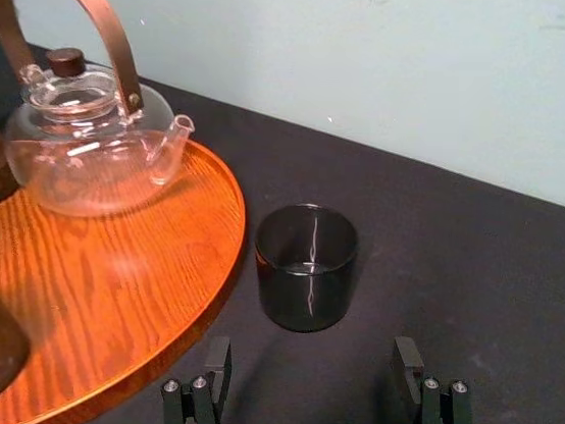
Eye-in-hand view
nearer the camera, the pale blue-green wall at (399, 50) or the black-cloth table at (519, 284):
the black-cloth table
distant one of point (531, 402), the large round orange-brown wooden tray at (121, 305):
the large round orange-brown wooden tray at (121, 305)
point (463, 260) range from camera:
0.31m
